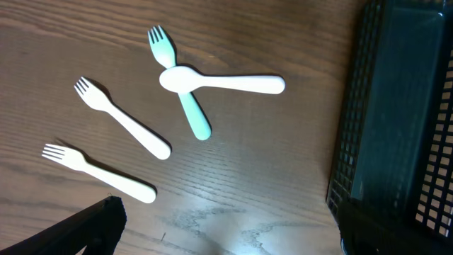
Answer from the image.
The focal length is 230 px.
Question: In this photo, which edge of the white fork at x=93, y=96 faces toward the teal fork at x=163, y=49: left or right?
Answer: right

Question: Suppose the planner mirrors the frame horizontally. Which side, left or right, holds the black basket at x=392, y=163?
Answer: left

Question: Suppose the white fork at x=93, y=96 is to be moved into the teal fork at x=163, y=49's column of the photo. Is the needed shift toward the left?
Answer: no

